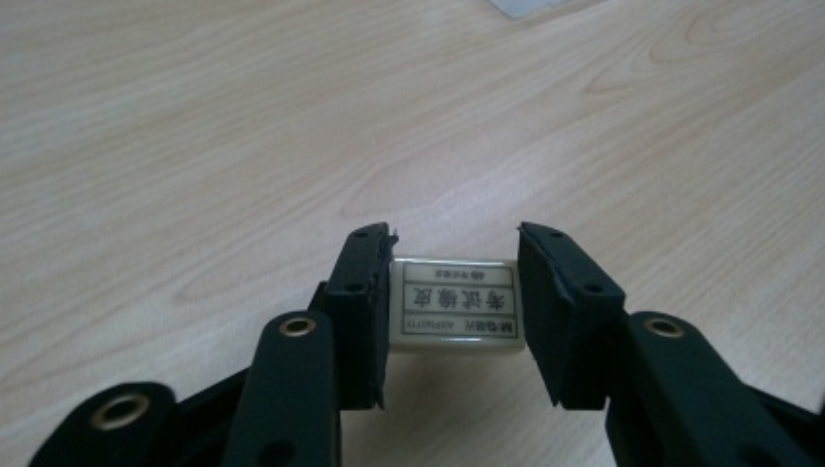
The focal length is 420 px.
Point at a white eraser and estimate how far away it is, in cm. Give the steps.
Location: (454, 296)
Endpoints: (457, 259), (457, 351)
Span in pixels = 351 - 259 = 92 px
Physical span ≈ 2.3 cm
Distance from the camera = focal length * physical span / span in pixels = 420 * 2.3 / 92 = 10.5 cm
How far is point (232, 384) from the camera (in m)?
0.07
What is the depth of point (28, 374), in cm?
12.0
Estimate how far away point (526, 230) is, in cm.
10.0
